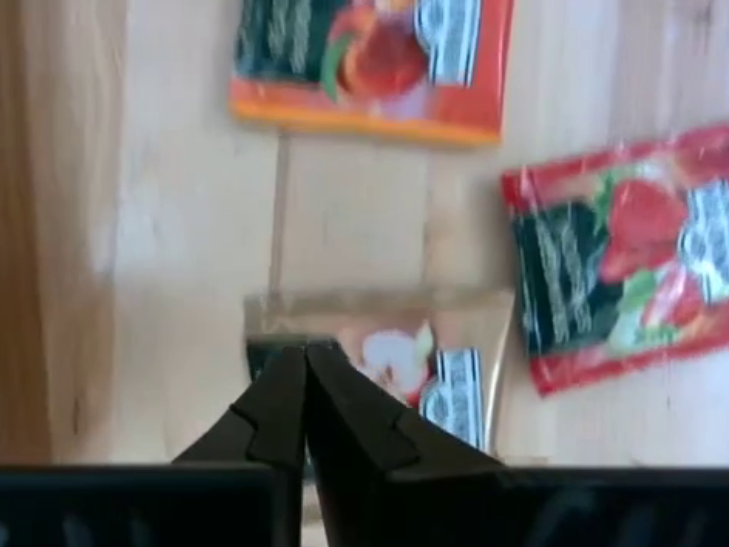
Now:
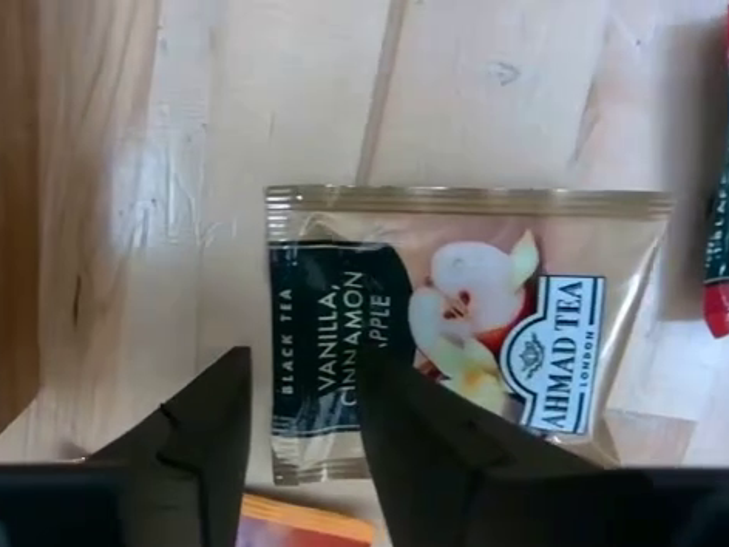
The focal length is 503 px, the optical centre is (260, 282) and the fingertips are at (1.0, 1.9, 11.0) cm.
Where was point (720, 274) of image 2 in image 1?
[539, 349]
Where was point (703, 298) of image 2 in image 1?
[530, 371]
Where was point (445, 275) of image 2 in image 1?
[373, 356]
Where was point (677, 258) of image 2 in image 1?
[510, 342]
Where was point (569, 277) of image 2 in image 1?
[454, 351]
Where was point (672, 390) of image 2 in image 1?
[526, 434]
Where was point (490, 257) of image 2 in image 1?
[401, 340]
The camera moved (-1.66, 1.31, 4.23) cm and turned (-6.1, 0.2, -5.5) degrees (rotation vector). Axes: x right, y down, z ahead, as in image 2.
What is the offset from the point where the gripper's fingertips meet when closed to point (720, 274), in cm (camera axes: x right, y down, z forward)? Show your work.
Match in image 1: (539, 349)
Lens distortion: small
With the camera's turn undone = (539, 349) rotated by (6.1, -0.2, 5.5) degrees = (529, 321)
Shift in x = 529 − 720 = -191 px
Pixels from centre = 529 − 260 = 269 px
Depth = (focal length × move right − pixels from centre × move ahead) / shift = (503 × (-1.66) − 269 × 4.23) / (-191) = (-834.98 − 1137.87) / (-191) = -1972.85 / (-191) = 10.3 cm
Right of the camera ≈ 9.6 cm
Down from the camera ≈ -0.2 cm
Offset = (right, down, depth) − fingertips = (9.6, -0.2, 10.3) − (1.0, 1.9, 11.0) = (8.6, -2.1, -0.7) cm
Between the fingers? no
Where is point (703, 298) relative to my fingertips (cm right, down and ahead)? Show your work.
Match in image 1: (530, 371)
Lens distortion: small
With the camera's turn undone = (530, 371) rotated by (6.1, -0.2, 5.5) degrees = (517, 341)
Shift in x = 517 − 703 = -186 px
Pixels from centre = 517 − 260 = 257 px
Depth = (focal length × move right − pixels from centre × move ahead) / shift = (503 × (-1.66) − 257 × 4.23) / (-186) = (-834.98 − 1087.11) / (-186) = -1922.09 / (-186) = 10.3 cm
Right of the camera = (x − centre x) × depth / focal length = (703 − 260) × 10.3 / 503 = 9.1 cm
Down from the camera = (y − centre y) × depth / focal length = (298 − 282) × 10.3 / 503 = 0.3 cm
Offset = (right, down, depth) − fingertips = (9.1, 0.3, 10.3) − (1.0, 1.9, 11.0) = (8.1, -1.6, -0.7) cm
Between the fingers? no
